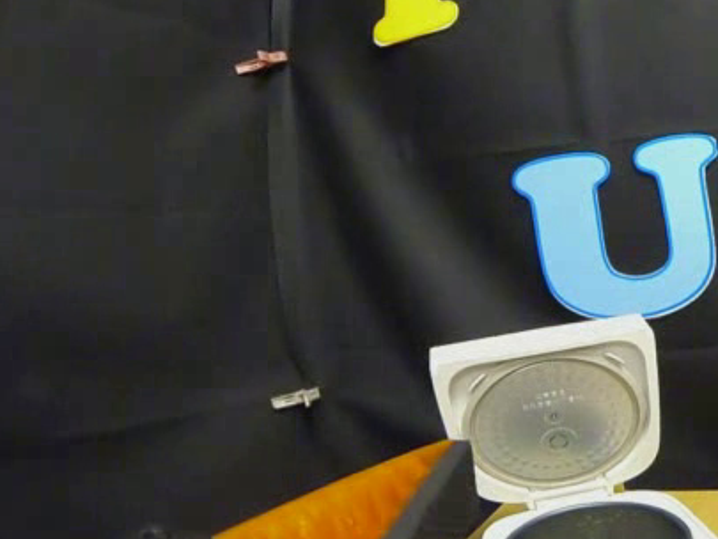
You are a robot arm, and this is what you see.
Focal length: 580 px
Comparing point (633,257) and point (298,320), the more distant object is point (298,320).
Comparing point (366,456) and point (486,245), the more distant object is point (366,456).
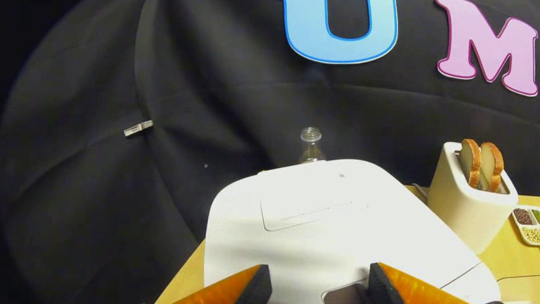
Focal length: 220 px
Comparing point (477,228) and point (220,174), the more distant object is point (220,174).
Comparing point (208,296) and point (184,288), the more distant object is point (184,288).
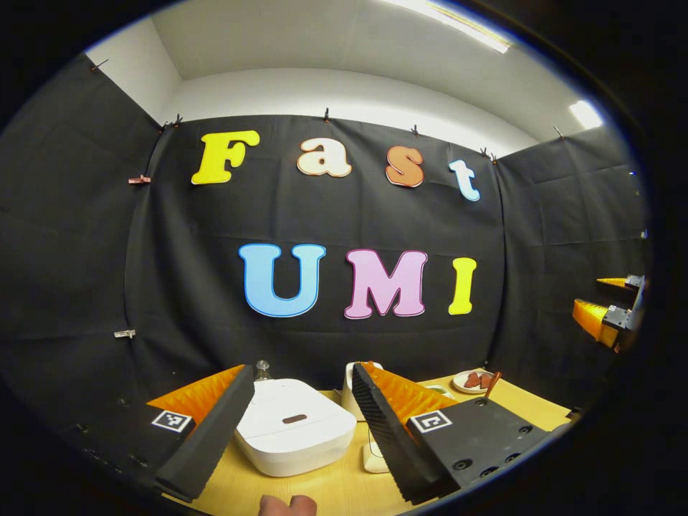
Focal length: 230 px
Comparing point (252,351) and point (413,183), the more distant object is point (413,183).
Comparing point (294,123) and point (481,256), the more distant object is point (481,256).
